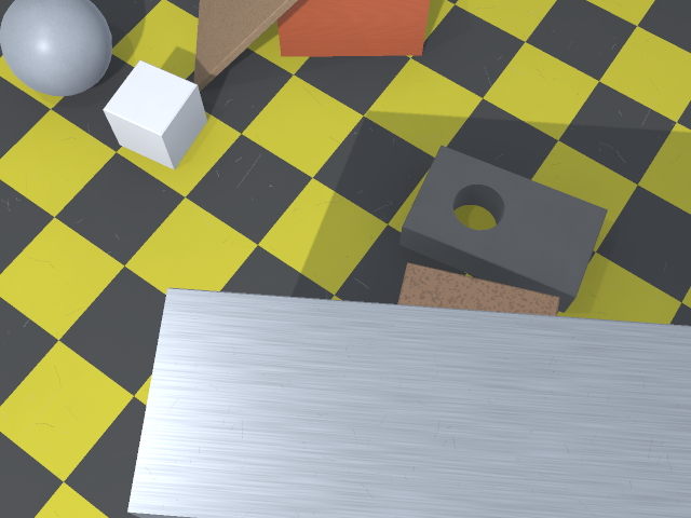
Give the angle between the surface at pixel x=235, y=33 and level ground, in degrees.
Around 51 deg
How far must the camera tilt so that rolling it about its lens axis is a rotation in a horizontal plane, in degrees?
Around 24 deg
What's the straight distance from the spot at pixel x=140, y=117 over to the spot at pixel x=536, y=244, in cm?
Around 21 cm
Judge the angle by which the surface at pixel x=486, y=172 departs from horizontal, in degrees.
Around 0 deg
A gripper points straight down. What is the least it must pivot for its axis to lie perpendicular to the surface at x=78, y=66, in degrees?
Around 75 deg
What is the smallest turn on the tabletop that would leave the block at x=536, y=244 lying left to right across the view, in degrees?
Around 25 deg
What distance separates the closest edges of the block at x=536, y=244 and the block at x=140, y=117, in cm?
Around 13 cm
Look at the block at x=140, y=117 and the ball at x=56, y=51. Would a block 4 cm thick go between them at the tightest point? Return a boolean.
False
